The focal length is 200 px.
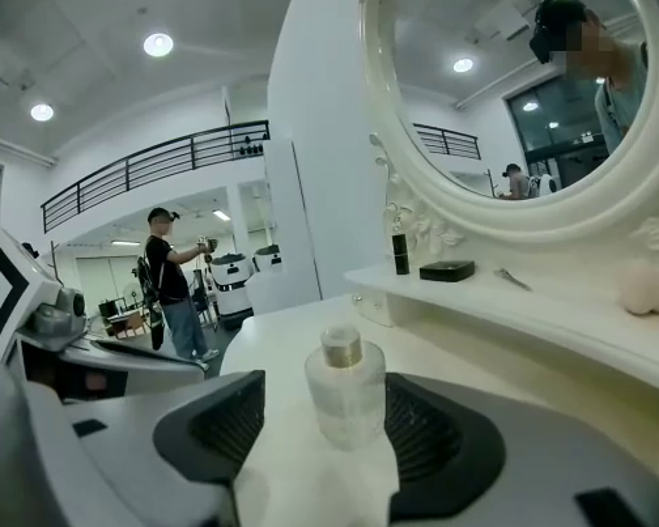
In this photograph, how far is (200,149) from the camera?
311.8cm

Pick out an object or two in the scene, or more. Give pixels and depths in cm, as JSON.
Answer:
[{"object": "gold collar", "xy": [341, 351], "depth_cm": 13.5}]

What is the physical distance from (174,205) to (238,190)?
148.7 cm

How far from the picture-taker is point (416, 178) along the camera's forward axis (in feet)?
1.111

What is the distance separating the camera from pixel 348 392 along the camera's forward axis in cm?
12.2

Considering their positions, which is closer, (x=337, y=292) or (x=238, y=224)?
(x=337, y=292)

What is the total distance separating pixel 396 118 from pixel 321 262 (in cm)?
119.2

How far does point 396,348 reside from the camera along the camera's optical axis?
27.7 cm

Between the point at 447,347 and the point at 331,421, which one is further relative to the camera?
the point at 447,347

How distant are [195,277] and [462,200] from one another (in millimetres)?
3368

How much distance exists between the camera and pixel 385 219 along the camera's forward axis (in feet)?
1.532

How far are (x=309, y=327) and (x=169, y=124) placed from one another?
5.255 metres

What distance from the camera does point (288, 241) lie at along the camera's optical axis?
1.593 meters

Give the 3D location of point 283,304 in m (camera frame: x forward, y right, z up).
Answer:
(1.624, -0.392, -0.344)

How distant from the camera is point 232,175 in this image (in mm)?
3141

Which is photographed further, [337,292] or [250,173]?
[250,173]

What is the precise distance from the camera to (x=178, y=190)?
9.702ft

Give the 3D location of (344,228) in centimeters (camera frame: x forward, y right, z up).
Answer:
(89.7, 6.9, 16.1)
